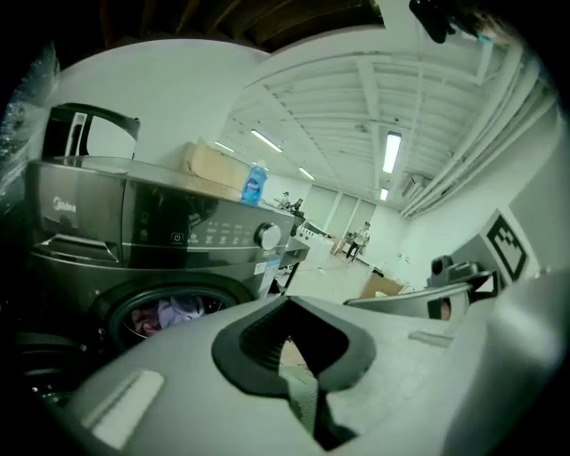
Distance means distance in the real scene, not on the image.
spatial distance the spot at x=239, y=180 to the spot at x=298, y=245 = 0.71 m
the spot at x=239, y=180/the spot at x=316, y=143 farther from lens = The spot at x=316, y=143
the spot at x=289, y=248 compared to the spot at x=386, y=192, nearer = The spot at x=289, y=248
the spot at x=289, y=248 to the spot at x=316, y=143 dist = 3.04 m
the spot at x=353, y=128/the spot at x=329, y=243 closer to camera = The spot at x=353, y=128
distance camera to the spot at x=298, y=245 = 1.15 m
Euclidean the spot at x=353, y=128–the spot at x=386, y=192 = 2.17 m
